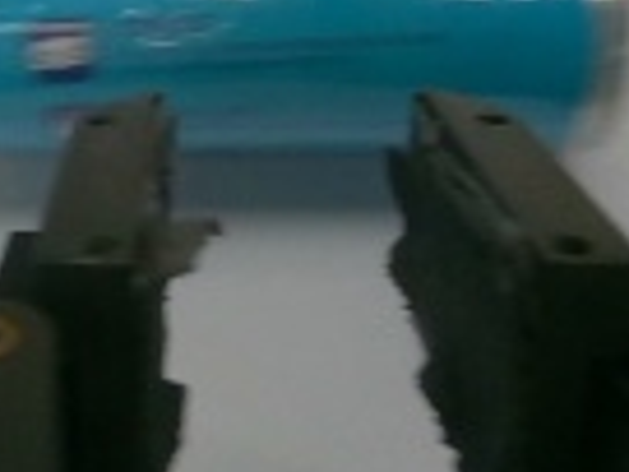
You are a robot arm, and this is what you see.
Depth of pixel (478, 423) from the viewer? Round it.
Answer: That's 9 cm.
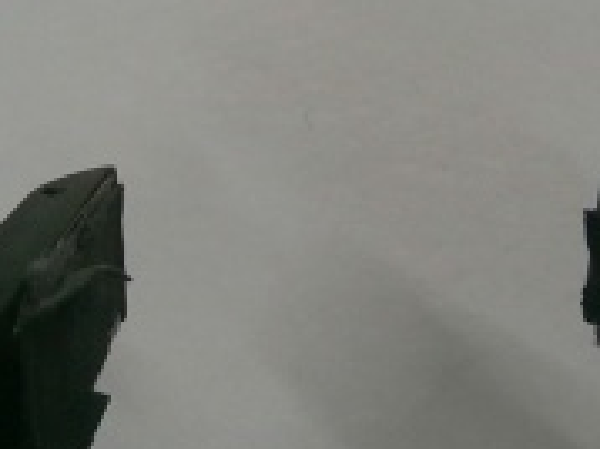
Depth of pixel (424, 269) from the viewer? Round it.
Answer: That's 15 cm.
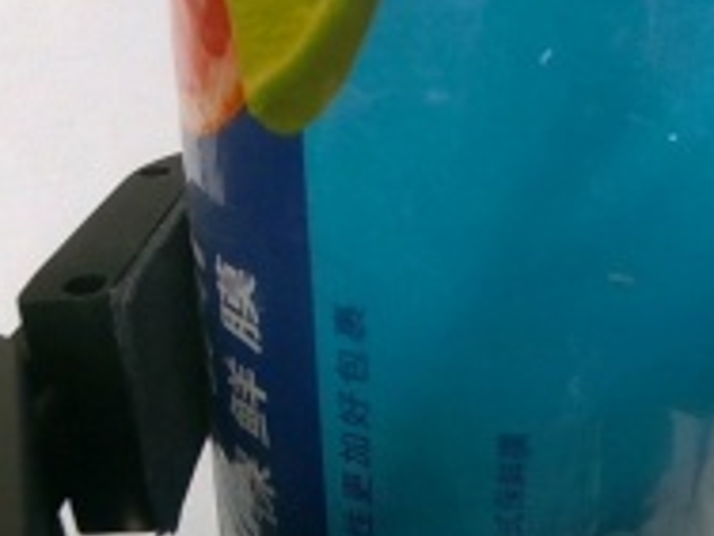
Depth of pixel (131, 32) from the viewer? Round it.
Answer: That's 27 cm.
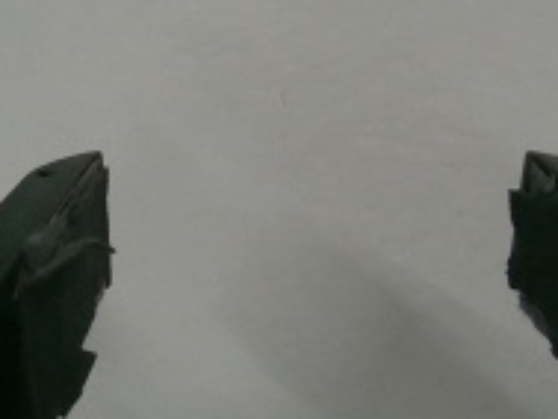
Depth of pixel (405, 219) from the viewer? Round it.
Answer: That's 15 cm.
